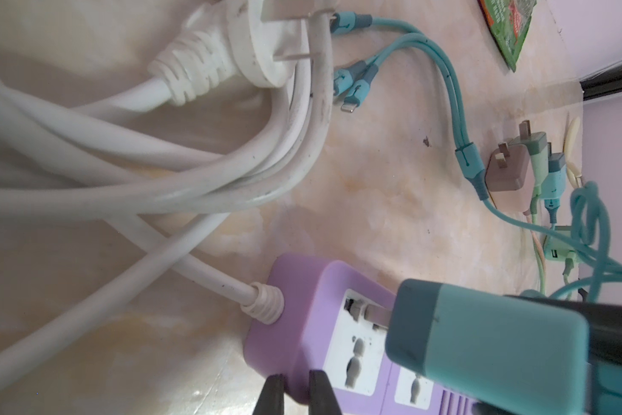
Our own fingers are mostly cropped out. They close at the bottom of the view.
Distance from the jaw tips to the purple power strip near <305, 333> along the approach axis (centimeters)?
1.0
